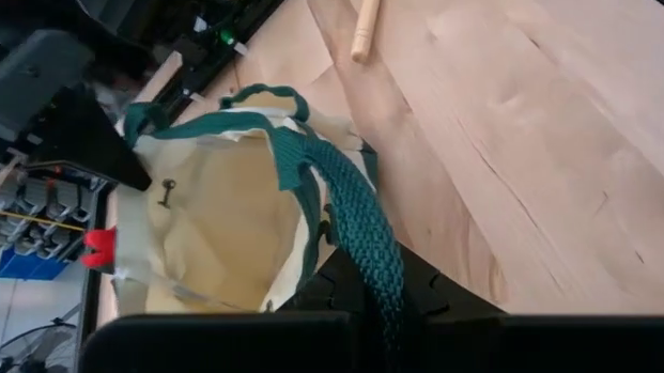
Check whether the distance from the camera to point (71, 189) is below 100 centimetres. (yes/no) -> no
Is point (175, 137) at less than 10 centimetres from the camera? (yes/no) -> no
Find which of point (26, 268) and point (447, 258) lies farther from the camera. -> Point (26, 268).
How far are point (33, 204) and point (489, 29) from each other? -> Around 310.3 centimetres.
Along the viewing direction, how far away is point (489, 29)? -> That's 26.0 centimetres.
is the camera less than 330 centimetres away from point (33, 204)
(yes/no) -> yes
Along the viewing direction, how far away is point (395, 270)? -> Roughly 7.6 centimetres from the viewpoint.
Say how far point (71, 189) is from point (395, 270). -> It's about 327.0 centimetres.
